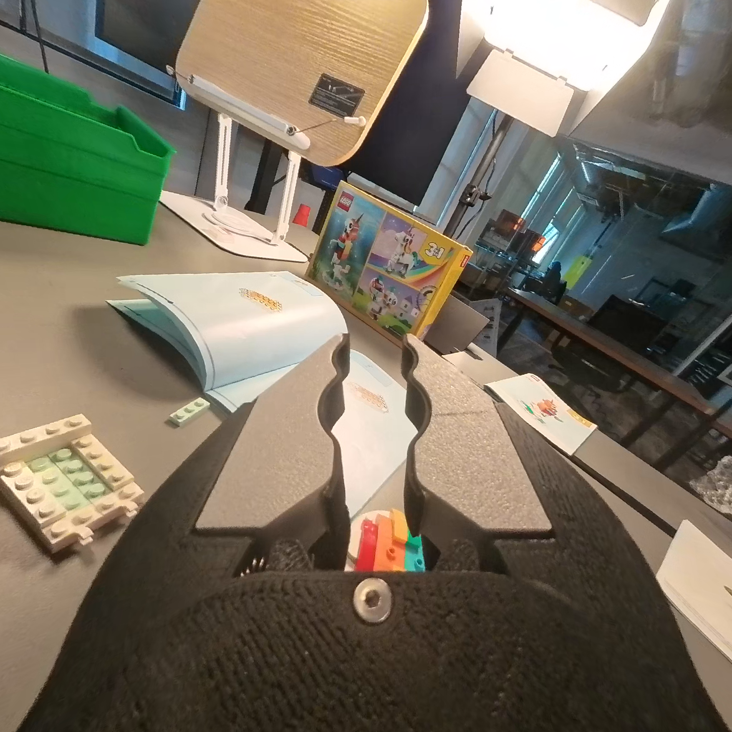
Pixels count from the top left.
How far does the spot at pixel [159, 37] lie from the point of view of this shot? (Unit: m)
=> 1.059 metres
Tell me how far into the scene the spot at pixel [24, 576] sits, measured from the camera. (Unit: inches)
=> 4.7 inches
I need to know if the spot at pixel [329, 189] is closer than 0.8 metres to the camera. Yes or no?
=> no
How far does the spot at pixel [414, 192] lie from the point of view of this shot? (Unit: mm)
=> 2150 millimetres
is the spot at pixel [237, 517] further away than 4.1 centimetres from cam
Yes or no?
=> yes
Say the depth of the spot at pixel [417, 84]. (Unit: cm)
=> 169.7 centimetres
